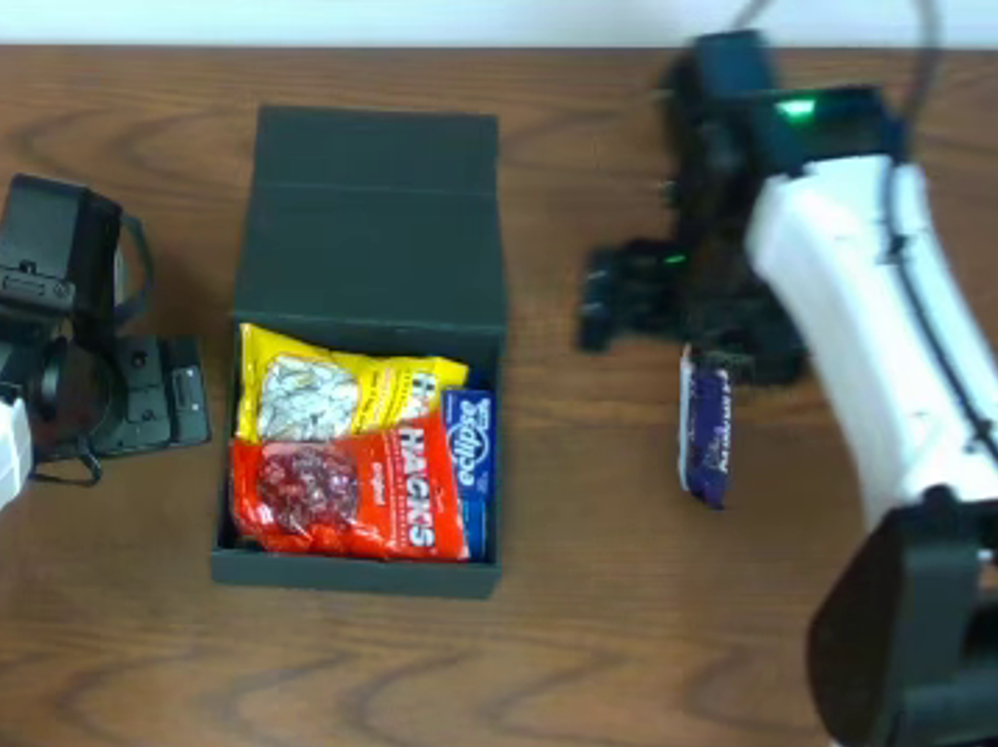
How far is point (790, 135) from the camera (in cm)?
57.7
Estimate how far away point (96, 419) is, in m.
0.688
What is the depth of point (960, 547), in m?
0.466
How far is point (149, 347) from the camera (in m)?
0.733
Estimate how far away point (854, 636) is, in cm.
51.6
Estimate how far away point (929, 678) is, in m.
0.495
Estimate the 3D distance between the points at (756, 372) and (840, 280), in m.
0.222
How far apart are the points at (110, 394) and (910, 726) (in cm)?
42.6
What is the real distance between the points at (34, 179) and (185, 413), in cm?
17.9
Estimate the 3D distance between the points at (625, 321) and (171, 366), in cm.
27.1
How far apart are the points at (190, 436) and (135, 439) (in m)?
0.035
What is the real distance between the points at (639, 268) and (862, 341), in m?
0.248
